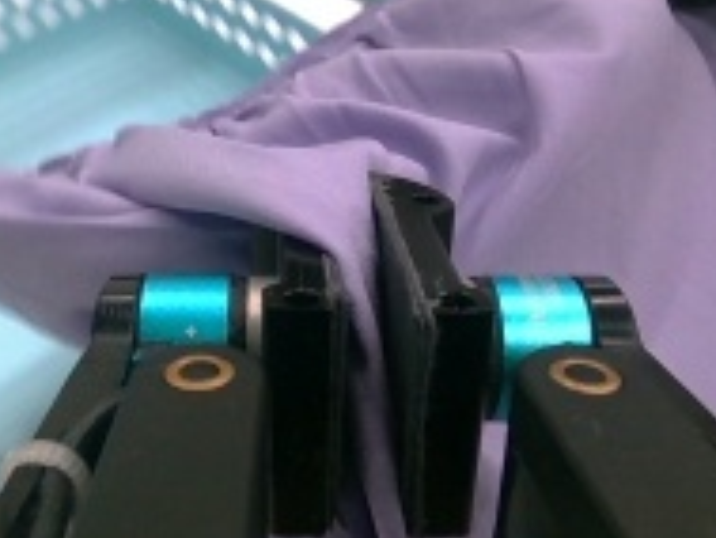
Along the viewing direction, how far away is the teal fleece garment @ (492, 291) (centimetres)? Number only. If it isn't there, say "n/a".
n/a

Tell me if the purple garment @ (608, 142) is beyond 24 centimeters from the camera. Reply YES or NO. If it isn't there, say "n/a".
NO

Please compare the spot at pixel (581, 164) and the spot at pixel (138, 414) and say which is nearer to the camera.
spot at pixel (138, 414)

